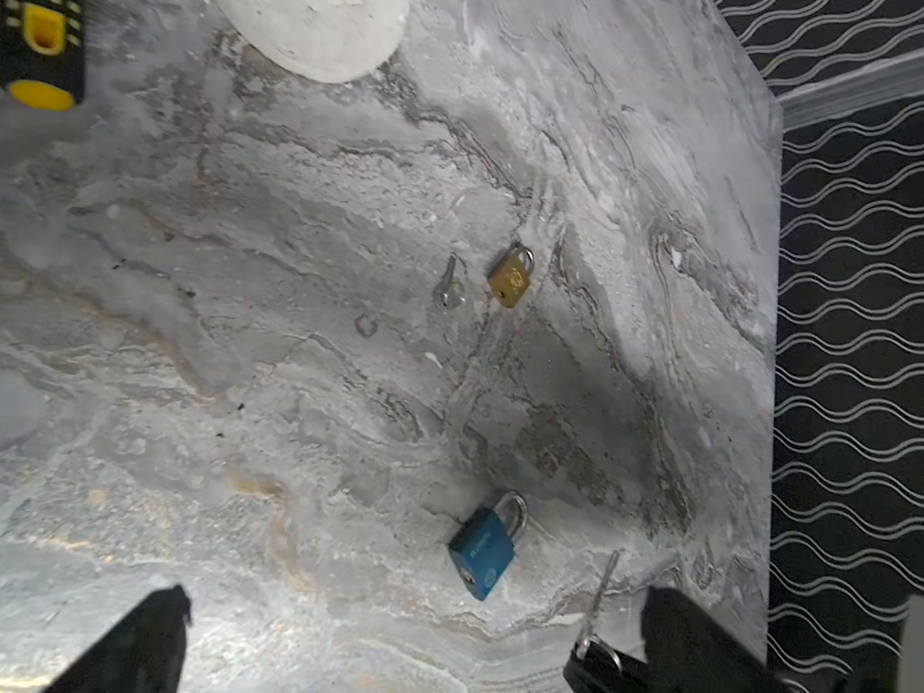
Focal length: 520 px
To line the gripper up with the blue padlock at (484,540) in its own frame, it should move 42 mm to the right and 156 mm down.
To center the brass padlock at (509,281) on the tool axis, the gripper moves 63 mm to the right and 39 mm down.
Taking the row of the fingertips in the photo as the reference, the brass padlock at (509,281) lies above it.
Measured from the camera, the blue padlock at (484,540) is 306 mm away.
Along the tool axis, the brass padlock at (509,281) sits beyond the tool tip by 249 mm.
